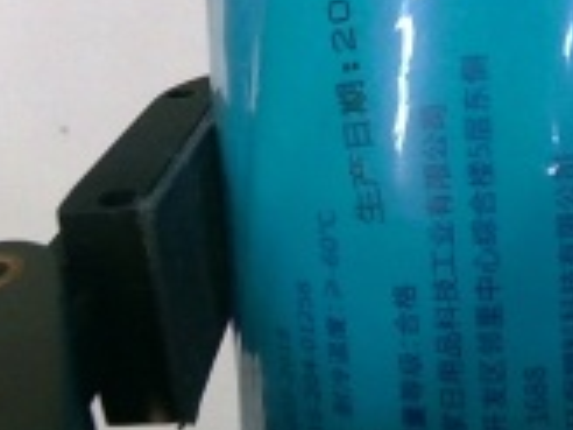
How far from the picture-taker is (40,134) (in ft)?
1.00

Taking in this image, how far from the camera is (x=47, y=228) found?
0.30m

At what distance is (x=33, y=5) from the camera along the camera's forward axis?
30.9 centimetres

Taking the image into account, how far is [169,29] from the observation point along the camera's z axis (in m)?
0.30

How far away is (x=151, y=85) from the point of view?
29.6 cm

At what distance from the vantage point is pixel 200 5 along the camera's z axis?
29.4 centimetres

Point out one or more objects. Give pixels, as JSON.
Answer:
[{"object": "can", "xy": [490, 148]}]
